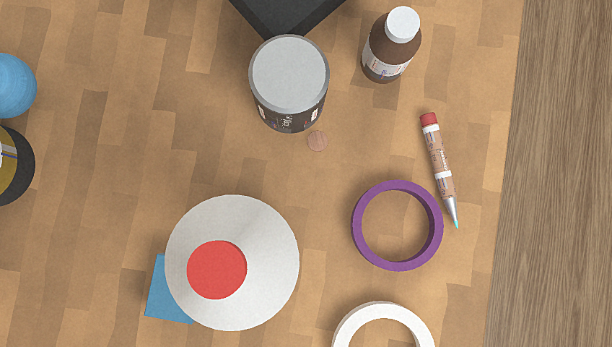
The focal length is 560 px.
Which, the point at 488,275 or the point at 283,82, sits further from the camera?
the point at 488,275

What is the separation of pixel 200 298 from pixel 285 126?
0.898 feet

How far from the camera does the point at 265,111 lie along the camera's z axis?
53.1 cm

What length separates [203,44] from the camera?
24.46 inches

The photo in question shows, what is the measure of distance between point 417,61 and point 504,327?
35.75 inches

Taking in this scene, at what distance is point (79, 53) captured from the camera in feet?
2.02

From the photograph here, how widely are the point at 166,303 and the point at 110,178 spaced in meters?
0.15

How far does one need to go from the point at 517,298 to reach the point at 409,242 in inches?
33.28

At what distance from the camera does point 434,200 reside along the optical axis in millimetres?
585

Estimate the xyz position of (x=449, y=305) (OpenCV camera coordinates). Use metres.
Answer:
(0.152, 0.139, 0.598)

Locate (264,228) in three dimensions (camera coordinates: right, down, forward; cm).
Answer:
(-2.5, 3.3, 34.7)

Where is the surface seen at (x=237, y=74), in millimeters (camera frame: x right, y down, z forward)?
(-75, -108, 619)

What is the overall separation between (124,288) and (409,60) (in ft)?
1.23

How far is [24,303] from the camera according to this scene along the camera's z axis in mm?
588

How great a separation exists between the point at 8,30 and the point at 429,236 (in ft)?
1.67

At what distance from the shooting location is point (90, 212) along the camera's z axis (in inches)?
23.61

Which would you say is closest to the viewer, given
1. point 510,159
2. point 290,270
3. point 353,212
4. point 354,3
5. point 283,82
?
point 290,270

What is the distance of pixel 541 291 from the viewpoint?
52.26 inches

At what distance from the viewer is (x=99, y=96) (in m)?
0.61

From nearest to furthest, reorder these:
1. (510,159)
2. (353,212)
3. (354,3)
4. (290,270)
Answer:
(290,270) → (353,212) → (354,3) → (510,159)

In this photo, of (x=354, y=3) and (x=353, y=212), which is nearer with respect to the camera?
(x=353, y=212)

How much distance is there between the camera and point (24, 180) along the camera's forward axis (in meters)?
0.59

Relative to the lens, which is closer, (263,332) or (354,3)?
(263,332)
